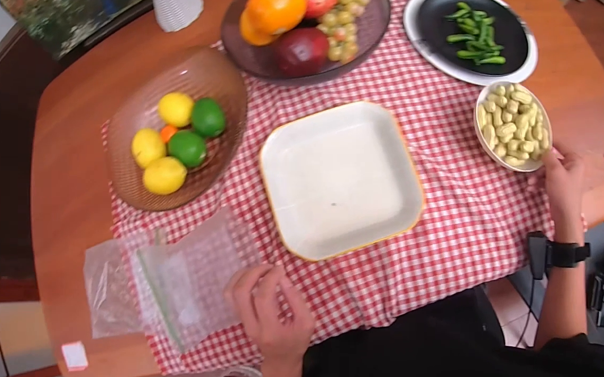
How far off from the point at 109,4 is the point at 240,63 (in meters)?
0.584

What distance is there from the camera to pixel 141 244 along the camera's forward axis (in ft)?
1.684

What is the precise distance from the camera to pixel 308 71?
0.420 metres

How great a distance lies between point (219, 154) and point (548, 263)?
1.750 feet

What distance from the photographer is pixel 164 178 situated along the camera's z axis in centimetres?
45.8

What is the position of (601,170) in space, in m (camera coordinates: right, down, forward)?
(0.530, -0.049, 0.399)

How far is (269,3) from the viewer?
1.163 feet

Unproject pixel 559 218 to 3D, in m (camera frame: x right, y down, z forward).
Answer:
(0.353, 0.035, 0.344)

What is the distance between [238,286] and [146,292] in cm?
27.3

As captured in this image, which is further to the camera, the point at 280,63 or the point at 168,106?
the point at 168,106

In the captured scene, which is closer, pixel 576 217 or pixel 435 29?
pixel 576 217

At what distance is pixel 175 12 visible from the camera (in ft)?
1.904

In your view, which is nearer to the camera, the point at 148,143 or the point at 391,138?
the point at 391,138

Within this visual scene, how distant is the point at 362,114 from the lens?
0.464 m

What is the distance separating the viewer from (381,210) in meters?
0.448

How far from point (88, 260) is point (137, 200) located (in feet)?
0.569

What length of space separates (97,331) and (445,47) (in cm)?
81.3

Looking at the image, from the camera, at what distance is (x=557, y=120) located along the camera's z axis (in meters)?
0.438

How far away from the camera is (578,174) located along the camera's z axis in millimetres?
333

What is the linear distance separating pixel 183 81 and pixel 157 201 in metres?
0.225

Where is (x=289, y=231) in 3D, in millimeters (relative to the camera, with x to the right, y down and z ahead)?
(-18, 58, 444)
